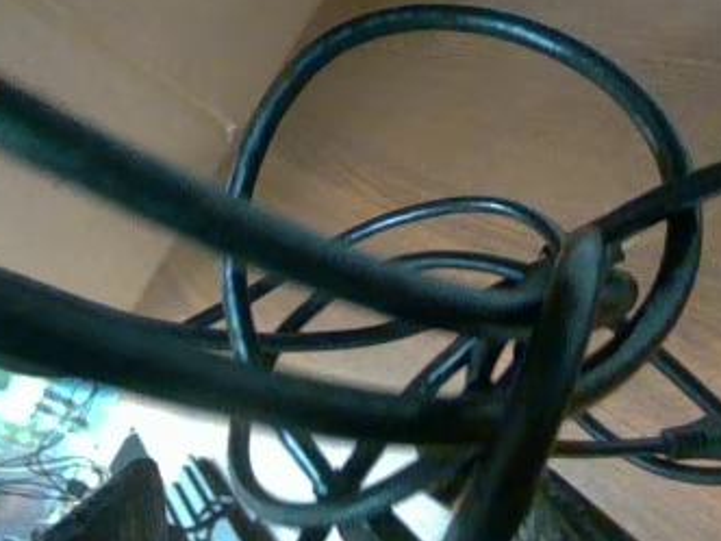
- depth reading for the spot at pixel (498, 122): 25.0 inches.
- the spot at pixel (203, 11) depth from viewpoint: 36.5 inches.
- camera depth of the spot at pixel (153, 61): 36.0 inches.
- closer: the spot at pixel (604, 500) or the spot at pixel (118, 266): The spot at pixel (604, 500).
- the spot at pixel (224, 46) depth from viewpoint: 37.6 inches.
